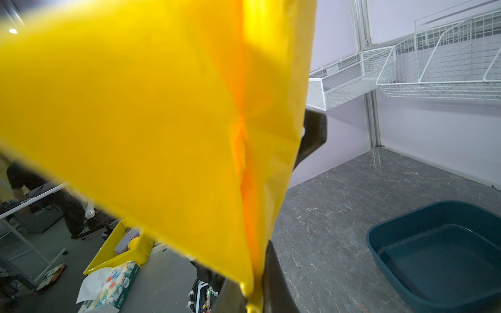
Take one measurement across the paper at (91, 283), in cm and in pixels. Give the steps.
Physical span ≈ 7.2 cm
Opposite edges: (83, 279), (102, 289)
Span in the image = √((102 - 83)² + (289 - 279)²) = 21 px
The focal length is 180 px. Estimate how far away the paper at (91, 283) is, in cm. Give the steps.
Distance from the camera = focal length · physical span / span in the image = 180 · 7.2 / 21 = 61.7 cm
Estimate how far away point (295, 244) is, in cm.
53.3
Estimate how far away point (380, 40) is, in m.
0.634
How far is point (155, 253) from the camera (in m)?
0.718
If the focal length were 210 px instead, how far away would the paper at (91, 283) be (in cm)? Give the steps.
Distance from the camera = focal length · physical span / span in the image = 210 · 7.2 / 21 = 72.0 cm
